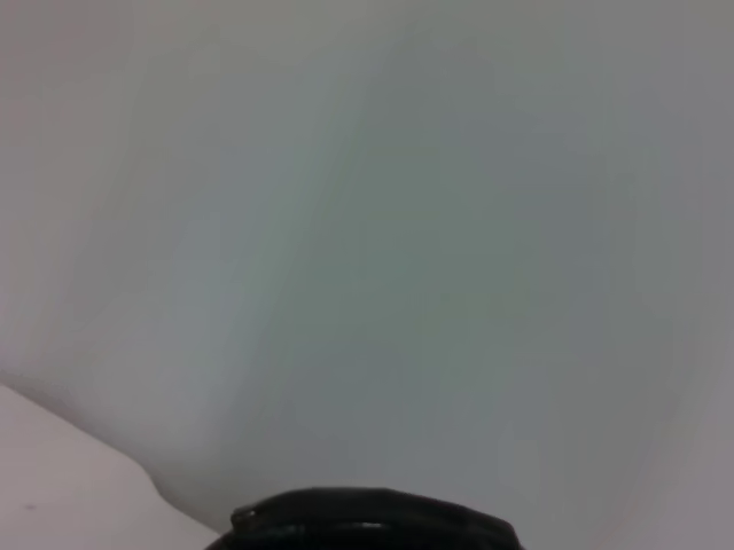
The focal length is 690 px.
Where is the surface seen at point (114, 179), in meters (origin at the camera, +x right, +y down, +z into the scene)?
(-0.193, -0.072, 0.518)

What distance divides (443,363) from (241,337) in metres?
0.148

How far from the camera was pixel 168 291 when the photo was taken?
1.680ft

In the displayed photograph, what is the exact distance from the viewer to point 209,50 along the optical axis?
482 millimetres

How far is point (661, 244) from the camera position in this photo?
394 millimetres

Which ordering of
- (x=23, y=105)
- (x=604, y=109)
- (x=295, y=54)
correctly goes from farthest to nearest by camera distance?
(x=23, y=105) > (x=295, y=54) > (x=604, y=109)

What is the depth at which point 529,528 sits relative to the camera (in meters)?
0.438

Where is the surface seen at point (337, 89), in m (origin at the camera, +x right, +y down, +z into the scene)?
(-0.024, -0.122, 0.453)

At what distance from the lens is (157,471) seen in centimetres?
52.6

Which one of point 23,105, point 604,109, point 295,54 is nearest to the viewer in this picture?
point 604,109

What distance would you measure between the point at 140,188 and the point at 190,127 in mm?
61

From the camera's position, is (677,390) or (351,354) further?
(351,354)

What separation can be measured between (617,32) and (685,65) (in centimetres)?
4.1

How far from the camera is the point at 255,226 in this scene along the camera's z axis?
48.3cm

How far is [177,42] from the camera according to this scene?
1.605ft

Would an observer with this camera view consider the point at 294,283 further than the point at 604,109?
Yes

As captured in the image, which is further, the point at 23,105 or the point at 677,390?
the point at 23,105

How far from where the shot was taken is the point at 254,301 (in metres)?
0.489

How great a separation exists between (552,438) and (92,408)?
347 mm

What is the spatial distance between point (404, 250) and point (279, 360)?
12.1cm

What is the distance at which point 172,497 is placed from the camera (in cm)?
52.2

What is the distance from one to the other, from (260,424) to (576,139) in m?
0.286

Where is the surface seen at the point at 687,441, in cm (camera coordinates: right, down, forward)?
(17.9, 9.4, 40.1)
